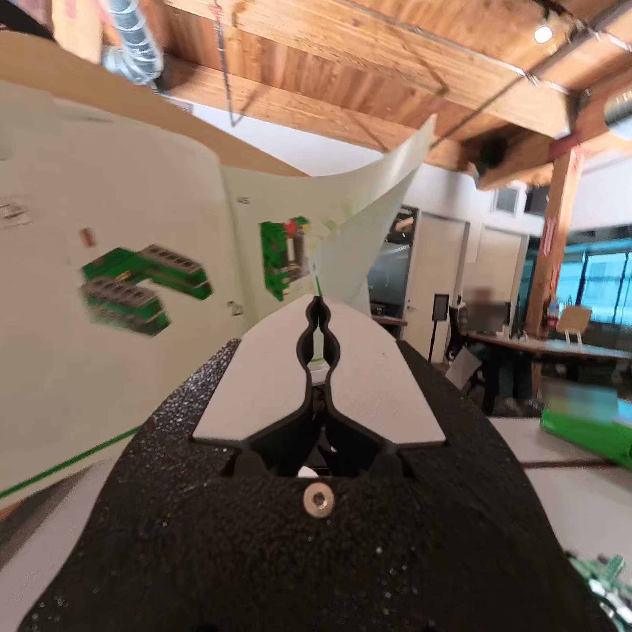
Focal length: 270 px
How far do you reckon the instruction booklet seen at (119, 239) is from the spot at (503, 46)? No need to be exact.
3.9m
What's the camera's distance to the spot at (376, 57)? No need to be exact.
2.4m
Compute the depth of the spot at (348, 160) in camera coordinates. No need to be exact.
3.8m
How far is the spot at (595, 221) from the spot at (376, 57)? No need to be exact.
4.0m
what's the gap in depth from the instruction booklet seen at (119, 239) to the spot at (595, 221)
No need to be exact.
3.7m
